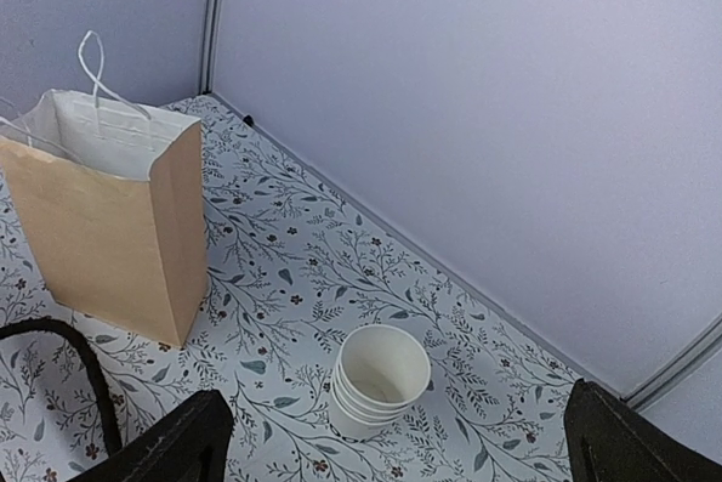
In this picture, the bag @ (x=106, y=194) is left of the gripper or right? left
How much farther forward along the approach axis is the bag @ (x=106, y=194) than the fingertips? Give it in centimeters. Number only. 21.6
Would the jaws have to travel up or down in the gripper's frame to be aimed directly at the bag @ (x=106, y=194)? down
